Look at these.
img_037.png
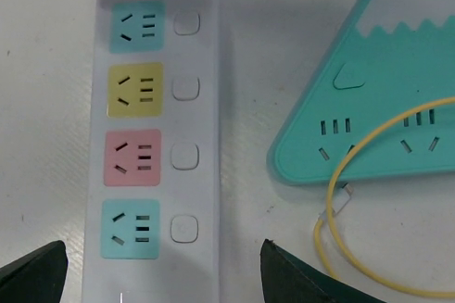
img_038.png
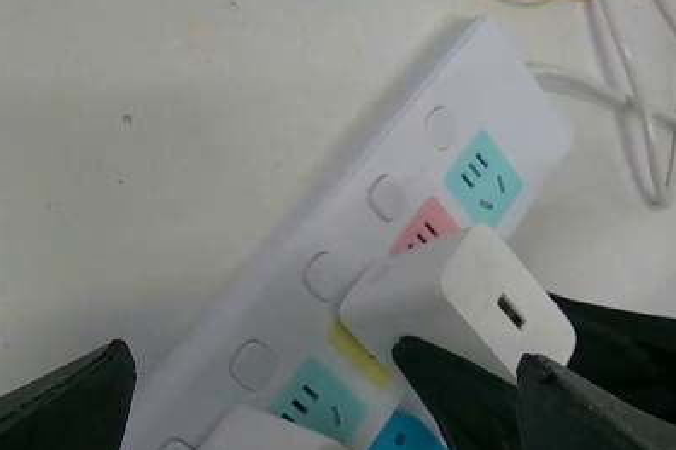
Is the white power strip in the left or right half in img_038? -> Right
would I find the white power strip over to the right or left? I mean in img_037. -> Left
